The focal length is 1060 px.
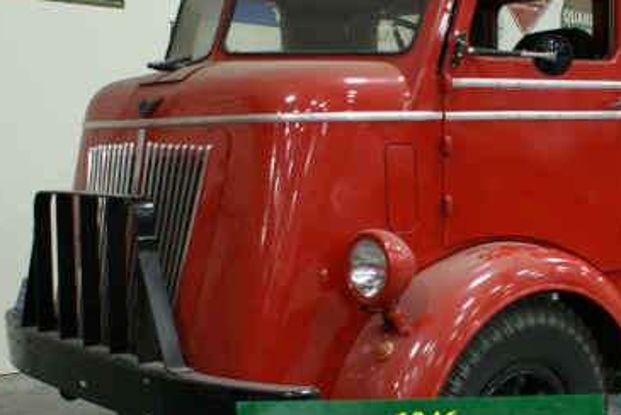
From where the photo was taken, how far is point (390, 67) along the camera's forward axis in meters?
3.11

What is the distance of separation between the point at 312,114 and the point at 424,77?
1.29 ft

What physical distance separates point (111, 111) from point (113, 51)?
283 centimetres

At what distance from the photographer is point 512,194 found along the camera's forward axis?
3271mm

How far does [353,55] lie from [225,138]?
52 centimetres

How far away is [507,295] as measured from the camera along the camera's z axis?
114 inches

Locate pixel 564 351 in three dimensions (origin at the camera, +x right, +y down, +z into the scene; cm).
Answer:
(76, 43, 311)

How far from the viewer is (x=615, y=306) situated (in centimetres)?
326

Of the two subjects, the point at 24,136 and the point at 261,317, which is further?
the point at 24,136

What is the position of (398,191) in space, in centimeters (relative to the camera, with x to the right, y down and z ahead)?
(26, -5, 306)

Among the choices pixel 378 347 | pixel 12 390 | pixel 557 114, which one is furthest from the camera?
pixel 12 390

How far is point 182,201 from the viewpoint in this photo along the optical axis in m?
3.14

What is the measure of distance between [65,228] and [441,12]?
1351mm

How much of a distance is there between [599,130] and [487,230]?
21.9 inches

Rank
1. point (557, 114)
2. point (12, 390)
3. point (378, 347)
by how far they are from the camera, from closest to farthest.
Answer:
1. point (378, 347)
2. point (557, 114)
3. point (12, 390)

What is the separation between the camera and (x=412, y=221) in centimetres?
309

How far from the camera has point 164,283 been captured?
10.1 ft

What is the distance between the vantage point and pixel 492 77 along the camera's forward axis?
320 centimetres

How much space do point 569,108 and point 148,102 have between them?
4.33 feet

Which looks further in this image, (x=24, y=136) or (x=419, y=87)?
(x=24, y=136)

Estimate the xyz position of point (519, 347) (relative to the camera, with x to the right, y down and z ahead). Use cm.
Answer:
(60, 40, 298)

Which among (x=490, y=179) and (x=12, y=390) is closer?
(x=490, y=179)

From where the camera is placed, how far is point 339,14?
11.1ft
